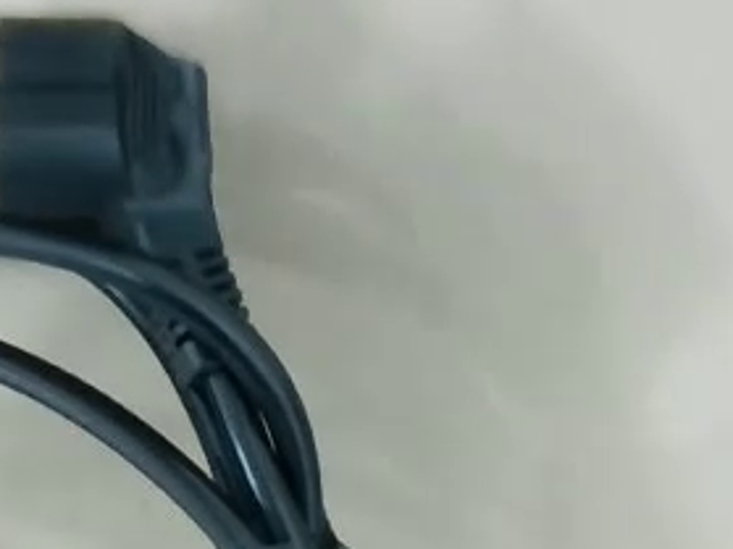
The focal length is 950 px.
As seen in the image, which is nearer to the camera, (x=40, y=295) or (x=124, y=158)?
(x=124, y=158)

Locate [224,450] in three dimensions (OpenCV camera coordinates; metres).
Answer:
(-0.020, 0.025, 0.134)

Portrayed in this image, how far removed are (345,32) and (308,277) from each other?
0.158ft

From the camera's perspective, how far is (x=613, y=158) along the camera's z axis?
0.182 meters

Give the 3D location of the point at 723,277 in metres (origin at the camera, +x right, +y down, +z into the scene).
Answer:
(0.072, -0.001, 0.185)

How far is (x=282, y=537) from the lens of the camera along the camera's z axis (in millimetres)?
133

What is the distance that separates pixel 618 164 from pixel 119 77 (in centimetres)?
9.6

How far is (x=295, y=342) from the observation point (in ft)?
0.622

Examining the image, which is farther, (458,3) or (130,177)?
(458,3)

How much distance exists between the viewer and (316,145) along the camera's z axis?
0.600 feet

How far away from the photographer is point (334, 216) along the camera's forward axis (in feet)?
0.607

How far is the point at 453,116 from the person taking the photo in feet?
0.595

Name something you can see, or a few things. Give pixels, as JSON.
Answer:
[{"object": "cable", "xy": [35, 376]}]

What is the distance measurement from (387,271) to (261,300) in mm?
25

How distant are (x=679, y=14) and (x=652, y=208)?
3.9 cm

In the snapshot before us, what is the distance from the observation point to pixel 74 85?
13.5cm

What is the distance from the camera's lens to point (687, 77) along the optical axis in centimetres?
17.8

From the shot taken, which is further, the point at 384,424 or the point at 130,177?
the point at 384,424
